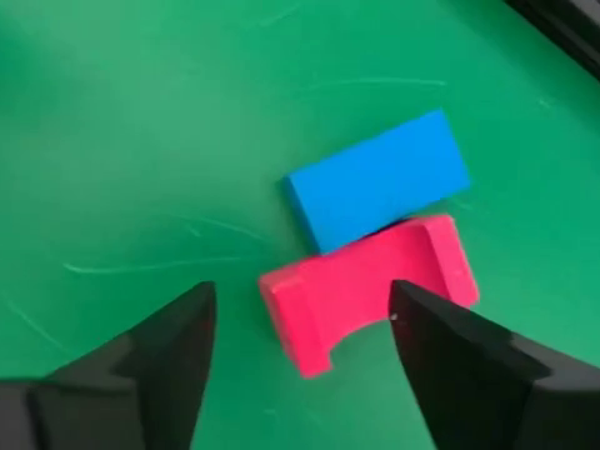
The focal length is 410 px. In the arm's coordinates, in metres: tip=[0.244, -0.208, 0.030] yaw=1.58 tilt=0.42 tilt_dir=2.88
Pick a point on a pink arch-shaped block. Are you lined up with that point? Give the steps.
Pink arch-shaped block: at (366, 290)
Spot straight below the gripper: (293, 291)
Error right in the picture ~ 0.026 m
Error up in the picture ~ -0.001 m
Picture right, in the arm's axes = (cos(yaw), sin(yaw)) = (cos(1.58), sin(1.58)) = (-0.009, 1.000)
Picture up, in the arm's axes = (-sin(yaw), cos(yaw)) = (-1.000, -0.009)
Move = error right * picture right + error up * picture up = 0.026 * (-0.009, 1.000) + (-0.001) * (-1.000, -0.009) = (0.001, 0.026) m
Target = tip + move = (0.244, -0.208) + (0.001, 0.026) = (0.245, -0.182) m
Distance to move = sqrt(0.001**2 + 0.026**2) = 0.026 m
Lined up (within 0.02 m)? 0.026 >= 0.02, so no
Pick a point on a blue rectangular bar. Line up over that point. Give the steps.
Blue rectangular bar: at (375, 178)
Spot straight below the gripper: (293, 291)
Error right in the picture ~ 0.029 m
Error up in the picture ~ 0.036 m
Picture right, in the arm's axes = (cos(yaw), sin(yaw)) = (cos(1.58), sin(1.58)) = (-0.009, 1.000)
Picture up, in the arm's axes = (-sin(yaw), cos(yaw)) = (-1.000, -0.009)
Move = error right * picture right + error up * picture up = 0.029 * (-0.009, 1.000) + 0.036 * (-1.000, -0.009) = (-0.036, 0.029) m
Target = tip + move = (0.244, -0.208) + (-0.036, 0.029) = (0.208, -0.179) m
Distance to move = sqrt((-0.036)**2 + 0.029**2) = 0.046 m
Lined up before moving (within 0.02 m)? 0.046 >= 0.02, so no
